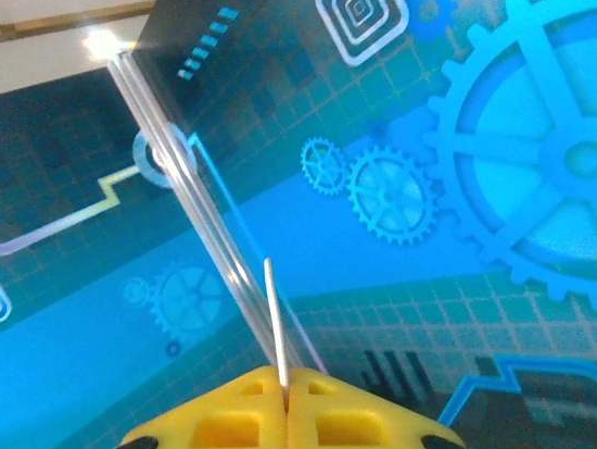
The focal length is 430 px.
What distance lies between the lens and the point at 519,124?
37.6 cm

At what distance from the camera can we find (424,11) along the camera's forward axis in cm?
38.9

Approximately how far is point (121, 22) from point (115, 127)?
2.322 meters

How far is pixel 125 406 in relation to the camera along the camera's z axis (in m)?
0.680

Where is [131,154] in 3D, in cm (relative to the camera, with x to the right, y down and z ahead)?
(-30.5, -12.7, 76.8)

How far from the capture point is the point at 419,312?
55.9cm

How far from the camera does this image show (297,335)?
0.809 metres

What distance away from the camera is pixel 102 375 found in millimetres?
670

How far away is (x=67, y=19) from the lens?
239.7 centimetres

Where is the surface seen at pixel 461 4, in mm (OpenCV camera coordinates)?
(138, -185, 366)

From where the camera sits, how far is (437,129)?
0.432m

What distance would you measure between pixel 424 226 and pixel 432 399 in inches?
11.10

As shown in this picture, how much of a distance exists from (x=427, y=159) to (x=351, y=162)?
103mm

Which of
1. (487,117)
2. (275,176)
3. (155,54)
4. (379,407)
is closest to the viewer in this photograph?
(379,407)

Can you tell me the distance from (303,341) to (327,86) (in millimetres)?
488

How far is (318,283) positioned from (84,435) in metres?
0.437

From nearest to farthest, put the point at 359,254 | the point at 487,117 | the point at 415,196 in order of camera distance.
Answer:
the point at 487,117 < the point at 415,196 < the point at 359,254

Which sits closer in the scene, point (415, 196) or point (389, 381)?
point (415, 196)

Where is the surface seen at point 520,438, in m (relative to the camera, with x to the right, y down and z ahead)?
(0.275, 0.265, 0.528)

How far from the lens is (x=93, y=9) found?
2.441 m

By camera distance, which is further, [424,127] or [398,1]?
[424,127]

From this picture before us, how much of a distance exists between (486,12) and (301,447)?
391mm

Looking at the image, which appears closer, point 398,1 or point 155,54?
point 398,1
